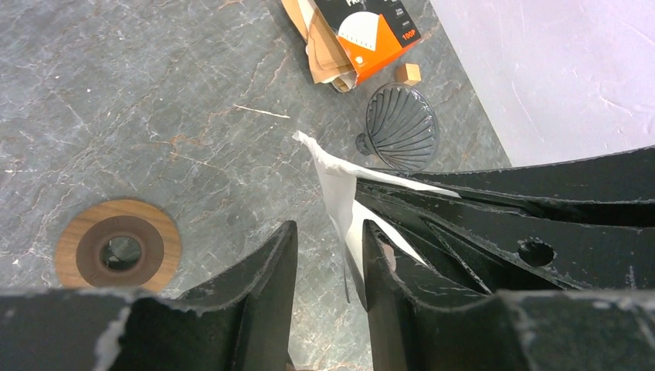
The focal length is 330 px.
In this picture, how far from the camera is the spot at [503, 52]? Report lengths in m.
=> 0.561m
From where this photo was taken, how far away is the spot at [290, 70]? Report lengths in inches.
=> 16.7in
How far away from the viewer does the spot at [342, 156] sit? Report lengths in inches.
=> 17.6in
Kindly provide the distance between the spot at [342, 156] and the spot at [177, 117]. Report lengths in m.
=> 0.204m
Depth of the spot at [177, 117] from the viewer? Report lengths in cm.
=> 35.6cm
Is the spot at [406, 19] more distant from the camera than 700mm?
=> No
